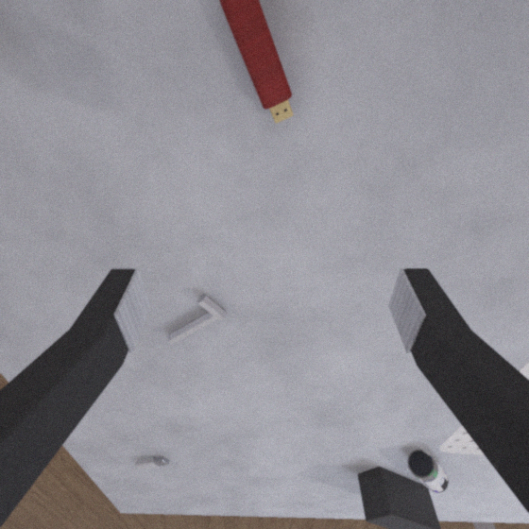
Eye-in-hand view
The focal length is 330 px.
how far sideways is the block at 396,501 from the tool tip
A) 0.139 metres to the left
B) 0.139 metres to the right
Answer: B) 0.139 metres to the right
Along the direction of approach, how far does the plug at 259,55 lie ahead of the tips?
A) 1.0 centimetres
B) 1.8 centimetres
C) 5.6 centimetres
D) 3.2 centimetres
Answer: C) 5.6 centimetres
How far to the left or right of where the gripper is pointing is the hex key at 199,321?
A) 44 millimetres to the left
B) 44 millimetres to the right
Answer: A) 44 millimetres to the left
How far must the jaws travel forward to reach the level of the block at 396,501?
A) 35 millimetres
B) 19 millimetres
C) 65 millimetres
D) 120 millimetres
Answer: A) 35 millimetres
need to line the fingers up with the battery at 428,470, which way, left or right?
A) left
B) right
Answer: B) right
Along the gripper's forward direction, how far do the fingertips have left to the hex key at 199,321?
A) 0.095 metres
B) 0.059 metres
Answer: B) 0.059 metres
